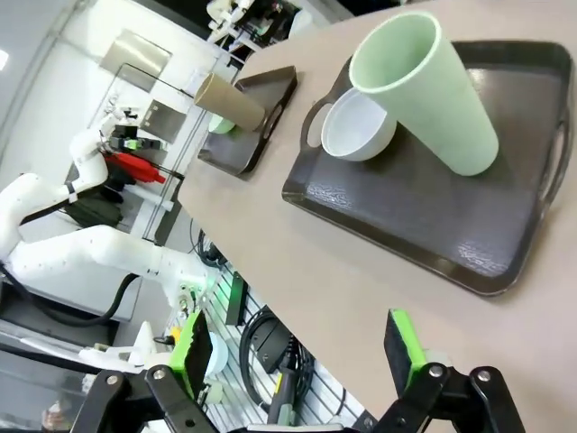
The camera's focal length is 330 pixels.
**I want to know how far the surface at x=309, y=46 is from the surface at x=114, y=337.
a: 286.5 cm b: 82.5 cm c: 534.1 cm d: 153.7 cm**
c

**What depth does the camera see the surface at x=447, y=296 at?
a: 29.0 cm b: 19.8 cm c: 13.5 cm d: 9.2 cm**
a

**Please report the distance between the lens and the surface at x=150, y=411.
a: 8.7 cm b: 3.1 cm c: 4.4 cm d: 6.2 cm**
a

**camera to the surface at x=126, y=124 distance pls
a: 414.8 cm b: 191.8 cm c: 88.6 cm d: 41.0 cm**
c

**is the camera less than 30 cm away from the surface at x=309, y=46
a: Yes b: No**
b

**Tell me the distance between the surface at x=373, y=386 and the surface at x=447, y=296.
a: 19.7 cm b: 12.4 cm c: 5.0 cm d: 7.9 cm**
b

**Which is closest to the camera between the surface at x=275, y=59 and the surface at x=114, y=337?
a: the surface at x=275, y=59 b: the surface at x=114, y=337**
a

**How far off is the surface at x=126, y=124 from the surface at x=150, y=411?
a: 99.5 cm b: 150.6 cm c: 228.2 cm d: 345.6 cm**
a

